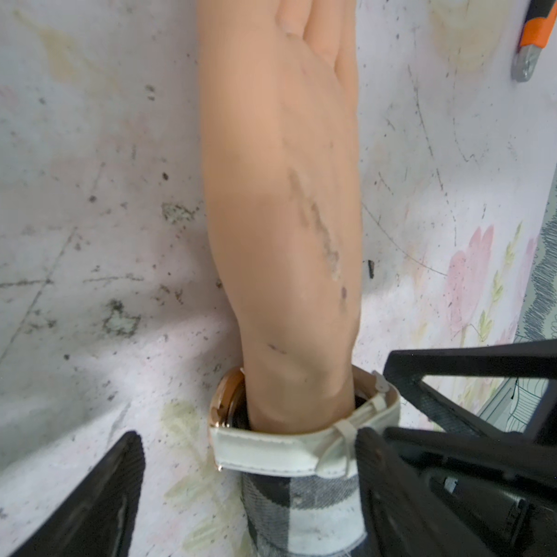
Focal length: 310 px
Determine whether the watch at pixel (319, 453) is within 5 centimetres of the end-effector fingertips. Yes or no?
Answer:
yes
